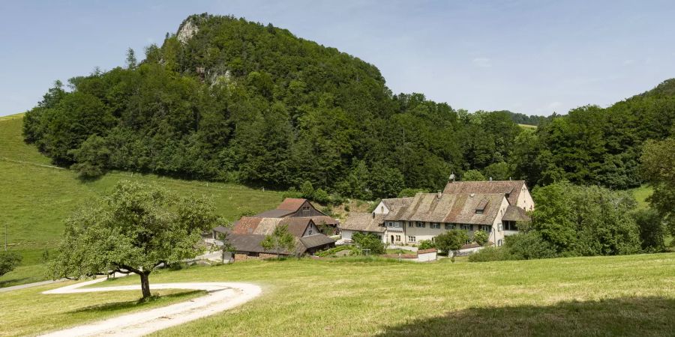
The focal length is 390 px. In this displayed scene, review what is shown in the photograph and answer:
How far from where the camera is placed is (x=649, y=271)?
16.4 m

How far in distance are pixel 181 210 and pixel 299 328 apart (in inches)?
577

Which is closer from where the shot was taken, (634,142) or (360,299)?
(360,299)

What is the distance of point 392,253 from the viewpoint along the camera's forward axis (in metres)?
50.4

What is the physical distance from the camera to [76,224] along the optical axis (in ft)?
68.8

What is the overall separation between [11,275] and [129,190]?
4310 cm

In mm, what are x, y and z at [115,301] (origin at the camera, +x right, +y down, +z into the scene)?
(-13780, 8277, 24531)

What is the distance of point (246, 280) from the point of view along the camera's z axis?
28.3m

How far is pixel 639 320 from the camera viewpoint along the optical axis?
981 cm

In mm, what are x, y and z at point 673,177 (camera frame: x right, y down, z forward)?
(29349, 754, 34500)

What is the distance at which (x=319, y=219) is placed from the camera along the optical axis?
73.1 m

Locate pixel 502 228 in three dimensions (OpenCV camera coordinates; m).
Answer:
(22.94, 8.27, 54.72)

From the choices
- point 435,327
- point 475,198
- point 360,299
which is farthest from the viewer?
point 475,198

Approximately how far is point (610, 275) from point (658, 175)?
1059 inches

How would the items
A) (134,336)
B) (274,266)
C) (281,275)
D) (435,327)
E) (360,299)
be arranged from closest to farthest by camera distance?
1. (435,327)
2. (134,336)
3. (360,299)
4. (281,275)
5. (274,266)

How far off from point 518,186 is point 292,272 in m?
46.0

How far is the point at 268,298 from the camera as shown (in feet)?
63.3

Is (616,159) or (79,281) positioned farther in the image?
(616,159)

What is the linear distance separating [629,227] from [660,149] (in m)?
8.58

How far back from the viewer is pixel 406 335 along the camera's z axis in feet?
33.4

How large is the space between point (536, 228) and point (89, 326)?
34363 millimetres

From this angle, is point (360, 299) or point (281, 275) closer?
point (360, 299)

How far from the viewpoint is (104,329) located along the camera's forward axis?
49.6 ft
